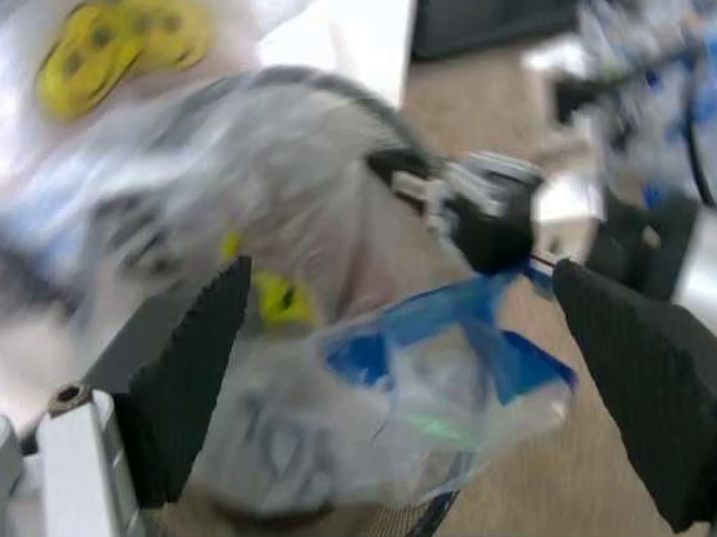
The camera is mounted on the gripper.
Say which is more distant from the camera: the spot at (646, 18) or the spot at (16, 138).
The spot at (646, 18)
What's the camera's distance to the spot at (586, 419)?
617mm
As seen in the photo, which lies farther from the camera: the spot at (69, 133) or the spot at (444, 16)?
The spot at (444, 16)
I'm trying to tell which is farther from the camera, the spot at (641, 11) or the spot at (493, 483).
The spot at (641, 11)
Let me check the distance from the spot at (586, 419) to the spot at (444, 16).
860mm
